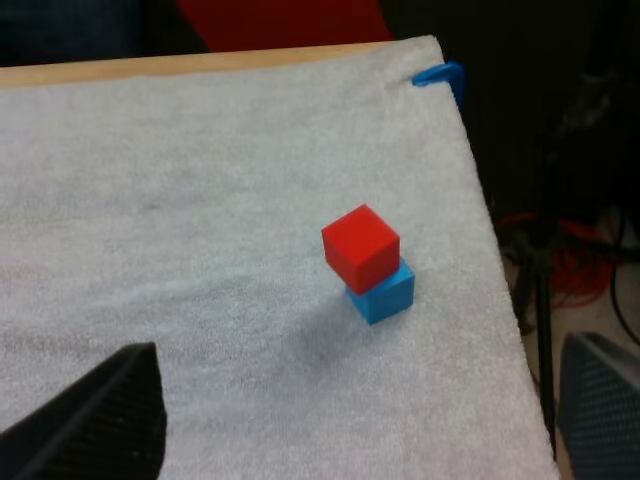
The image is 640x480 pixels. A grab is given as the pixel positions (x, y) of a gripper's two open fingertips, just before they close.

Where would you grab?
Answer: [[308, 263], [415, 262]]

